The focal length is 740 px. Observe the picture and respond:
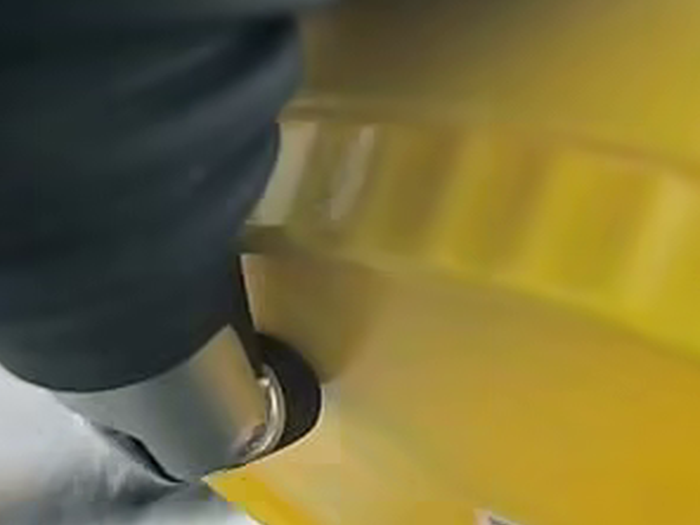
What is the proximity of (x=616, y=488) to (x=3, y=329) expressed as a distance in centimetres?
8.0

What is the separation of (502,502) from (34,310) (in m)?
0.081

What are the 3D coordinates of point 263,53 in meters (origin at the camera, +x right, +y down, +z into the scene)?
(-0.007, -0.017, 0.062)

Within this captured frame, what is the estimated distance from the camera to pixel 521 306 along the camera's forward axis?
0.066m

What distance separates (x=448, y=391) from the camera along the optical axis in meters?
0.098

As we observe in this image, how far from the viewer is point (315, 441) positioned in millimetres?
138

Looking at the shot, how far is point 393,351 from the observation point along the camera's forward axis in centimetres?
9.7

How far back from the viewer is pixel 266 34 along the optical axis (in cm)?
6.2

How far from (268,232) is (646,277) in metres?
0.039

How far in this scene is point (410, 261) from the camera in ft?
0.228

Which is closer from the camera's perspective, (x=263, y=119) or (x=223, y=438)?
(x=263, y=119)

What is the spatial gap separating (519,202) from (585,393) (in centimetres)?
3.1

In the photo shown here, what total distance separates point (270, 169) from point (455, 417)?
49mm

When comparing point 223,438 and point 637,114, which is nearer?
point 637,114

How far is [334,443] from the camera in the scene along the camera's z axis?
13.5 centimetres

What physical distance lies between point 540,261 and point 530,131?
0.012 metres

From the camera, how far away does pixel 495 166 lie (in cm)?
6.6

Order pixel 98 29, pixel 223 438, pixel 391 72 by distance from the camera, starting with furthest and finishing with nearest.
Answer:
pixel 223 438, pixel 391 72, pixel 98 29

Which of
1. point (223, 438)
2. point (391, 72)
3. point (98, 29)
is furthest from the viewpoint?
point (223, 438)

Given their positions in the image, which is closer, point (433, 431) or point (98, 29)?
point (98, 29)

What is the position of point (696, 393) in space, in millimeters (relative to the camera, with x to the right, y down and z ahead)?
(39, 15, 79)

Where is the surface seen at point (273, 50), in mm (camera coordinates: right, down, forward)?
(-6, -17, 63)

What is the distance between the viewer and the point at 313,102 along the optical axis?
78mm
